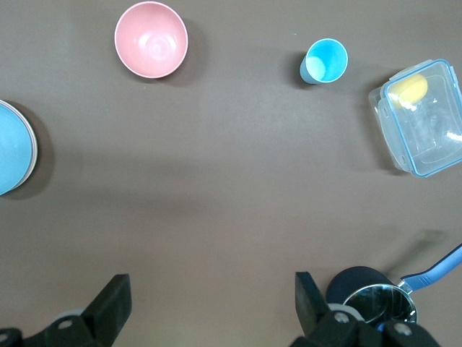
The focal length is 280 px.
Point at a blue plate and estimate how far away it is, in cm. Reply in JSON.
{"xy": [18, 142], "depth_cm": 55.7}
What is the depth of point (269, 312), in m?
0.664
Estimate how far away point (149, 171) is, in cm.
60.4
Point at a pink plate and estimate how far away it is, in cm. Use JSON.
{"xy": [151, 34], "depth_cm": 55.2}
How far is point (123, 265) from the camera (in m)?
0.635
